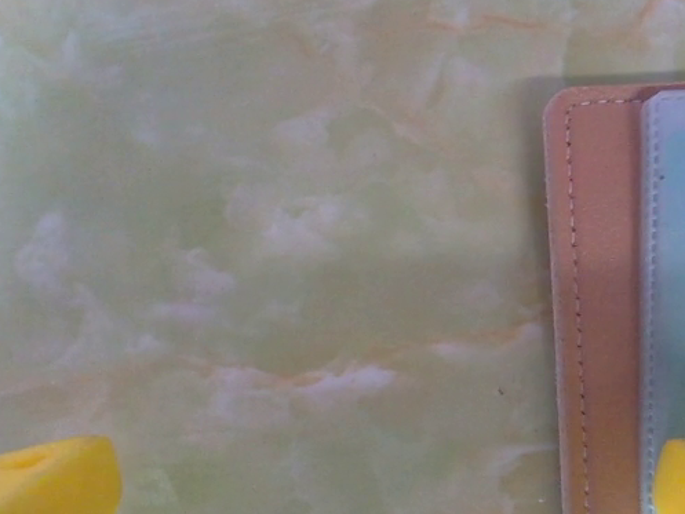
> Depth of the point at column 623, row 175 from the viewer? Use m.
0.093
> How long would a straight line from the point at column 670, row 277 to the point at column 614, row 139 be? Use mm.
26
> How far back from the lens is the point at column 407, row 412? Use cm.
10.1
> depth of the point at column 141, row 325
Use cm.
10.7
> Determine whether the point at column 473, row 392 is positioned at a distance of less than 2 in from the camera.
Nope
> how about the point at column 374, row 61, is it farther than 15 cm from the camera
Nope
